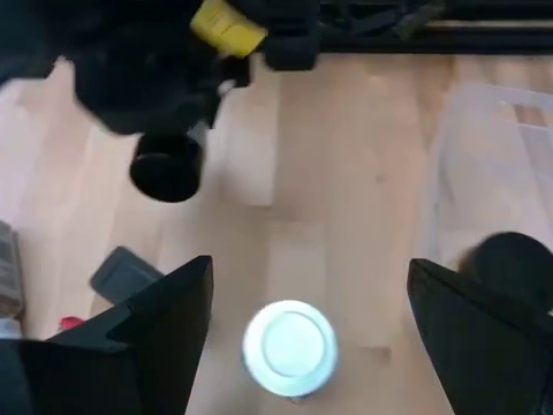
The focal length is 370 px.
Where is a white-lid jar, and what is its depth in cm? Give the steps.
Position in the image: (292, 344)
Endpoints: (242, 348), (338, 348)
Size in pixels = 338 − 242 = 96 px
True size ≈ 4.6 cm
Depth = focal length × true size / size in pixels = 370 × 4.6 / 96 = 17.7 cm
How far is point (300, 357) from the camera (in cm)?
17.7
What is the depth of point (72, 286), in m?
0.307
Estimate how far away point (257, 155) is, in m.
0.355
